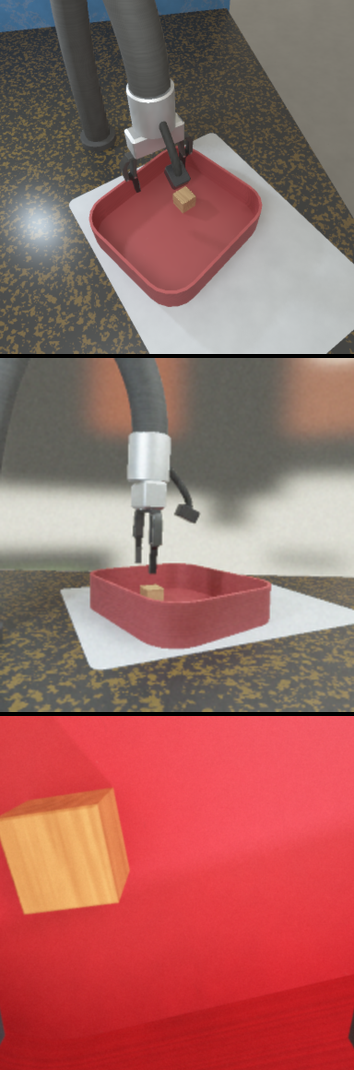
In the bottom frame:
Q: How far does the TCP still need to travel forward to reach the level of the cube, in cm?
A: 4.6 centimeters
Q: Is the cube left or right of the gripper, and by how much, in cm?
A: 3.7 centimeters to the left
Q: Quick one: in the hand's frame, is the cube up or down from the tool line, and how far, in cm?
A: 3.1 centimeters up
